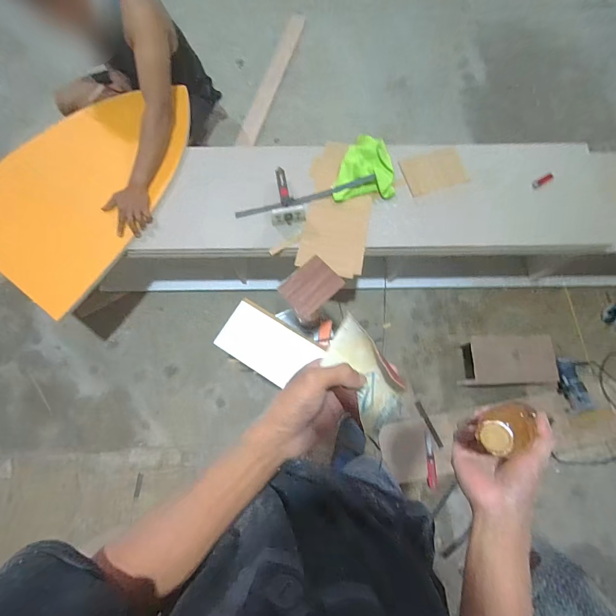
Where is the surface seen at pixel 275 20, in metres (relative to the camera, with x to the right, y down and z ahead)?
(-0.179, -1.573, 1.852)

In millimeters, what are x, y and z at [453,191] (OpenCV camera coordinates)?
(511, -410, 1187)

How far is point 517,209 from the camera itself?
126.4 centimetres

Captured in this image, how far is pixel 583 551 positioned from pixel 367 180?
1546mm

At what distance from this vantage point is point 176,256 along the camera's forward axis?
118.6 centimetres

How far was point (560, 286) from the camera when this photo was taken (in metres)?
1.525

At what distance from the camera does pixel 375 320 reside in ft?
4.833

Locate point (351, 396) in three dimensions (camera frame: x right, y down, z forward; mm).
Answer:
(46, 94, 358)

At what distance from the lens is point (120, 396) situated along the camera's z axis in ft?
4.629

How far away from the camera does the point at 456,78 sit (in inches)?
73.68

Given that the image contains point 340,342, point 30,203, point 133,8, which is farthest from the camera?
point 30,203

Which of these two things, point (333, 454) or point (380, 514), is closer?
point (380, 514)

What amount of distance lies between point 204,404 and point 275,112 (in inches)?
58.76

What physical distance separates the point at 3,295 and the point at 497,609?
1.877m

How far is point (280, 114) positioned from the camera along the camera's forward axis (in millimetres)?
1774

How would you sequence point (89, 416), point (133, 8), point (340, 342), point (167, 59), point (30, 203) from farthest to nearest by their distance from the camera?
1. point (89, 416)
2. point (30, 203)
3. point (167, 59)
4. point (133, 8)
5. point (340, 342)

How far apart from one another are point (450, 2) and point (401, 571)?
8.283 ft

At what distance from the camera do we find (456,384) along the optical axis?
1404 millimetres

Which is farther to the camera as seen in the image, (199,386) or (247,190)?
(199,386)

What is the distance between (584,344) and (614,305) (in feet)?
0.794

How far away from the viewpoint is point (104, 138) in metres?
1.256

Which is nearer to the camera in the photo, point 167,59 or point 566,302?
point 167,59

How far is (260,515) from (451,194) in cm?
116.7
